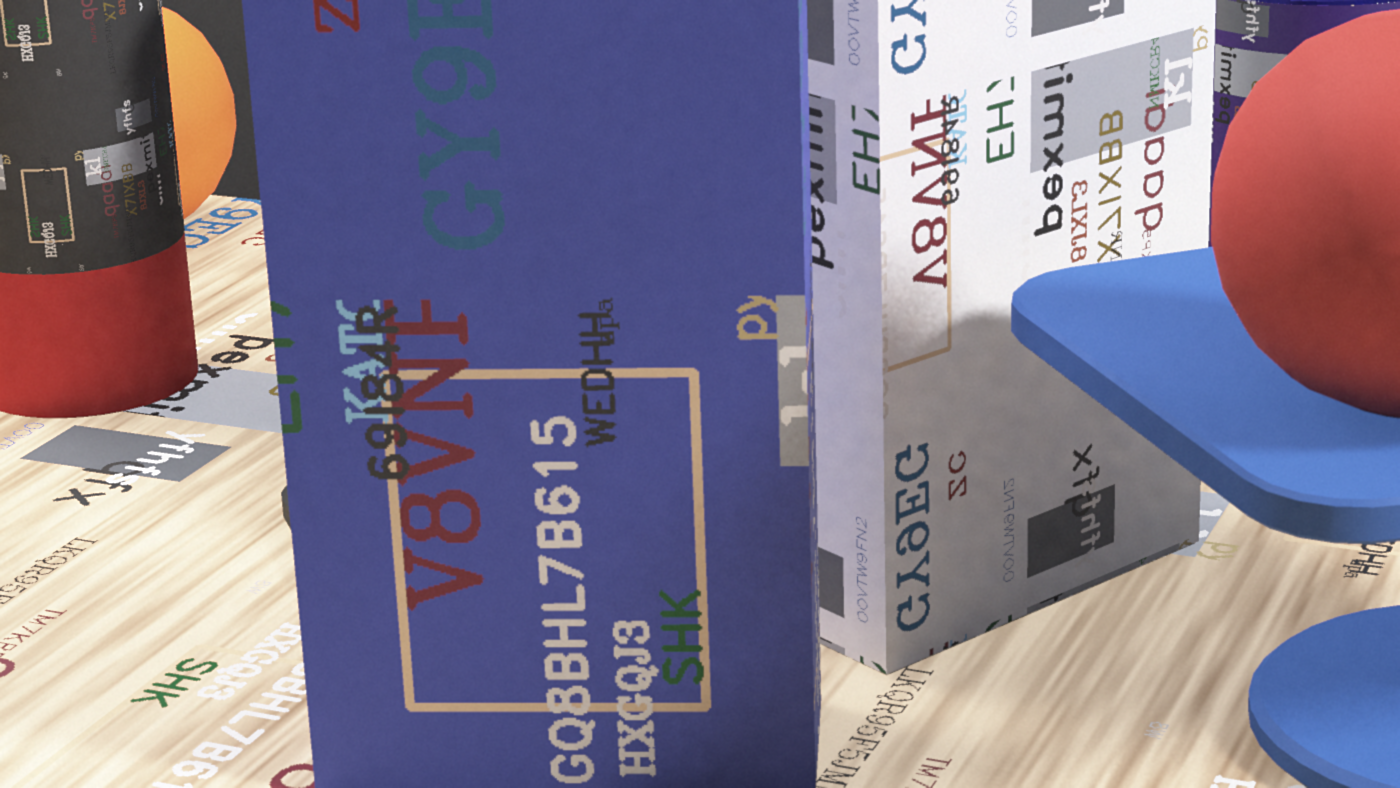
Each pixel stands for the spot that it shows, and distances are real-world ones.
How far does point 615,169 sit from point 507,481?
6.4 cm

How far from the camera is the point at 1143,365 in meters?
0.527

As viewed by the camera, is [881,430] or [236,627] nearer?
[881,430]

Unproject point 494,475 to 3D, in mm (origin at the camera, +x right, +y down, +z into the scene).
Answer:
(-38, 15, 537)

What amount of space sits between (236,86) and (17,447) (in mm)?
640

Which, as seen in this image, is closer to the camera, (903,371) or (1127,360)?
(1127,360)

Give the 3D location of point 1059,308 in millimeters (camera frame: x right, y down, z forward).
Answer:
(69, -17, 557)

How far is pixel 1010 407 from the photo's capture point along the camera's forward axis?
1.987 ft

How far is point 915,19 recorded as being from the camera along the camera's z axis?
0.558 m

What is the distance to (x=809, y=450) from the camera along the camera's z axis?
1.759ft

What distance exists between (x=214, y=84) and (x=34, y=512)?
221 millimetres

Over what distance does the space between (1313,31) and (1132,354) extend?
0.497 ft

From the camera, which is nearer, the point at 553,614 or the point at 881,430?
the point at 553,614

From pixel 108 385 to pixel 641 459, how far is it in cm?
26.8

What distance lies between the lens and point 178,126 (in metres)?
0.869

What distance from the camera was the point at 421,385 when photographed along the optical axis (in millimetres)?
531

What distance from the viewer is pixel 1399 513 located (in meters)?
0.467

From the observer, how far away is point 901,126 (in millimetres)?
563

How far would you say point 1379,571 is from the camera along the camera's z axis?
0.643 m

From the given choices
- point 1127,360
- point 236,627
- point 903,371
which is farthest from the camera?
point 236,627

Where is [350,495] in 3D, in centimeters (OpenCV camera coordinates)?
(-6.6, 1.9, 54.0)

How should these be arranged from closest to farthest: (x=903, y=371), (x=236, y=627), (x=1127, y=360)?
(x=1127, y=360) < (x=903, y=371) < (x=236, y=627)

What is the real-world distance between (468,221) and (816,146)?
0.088 metres
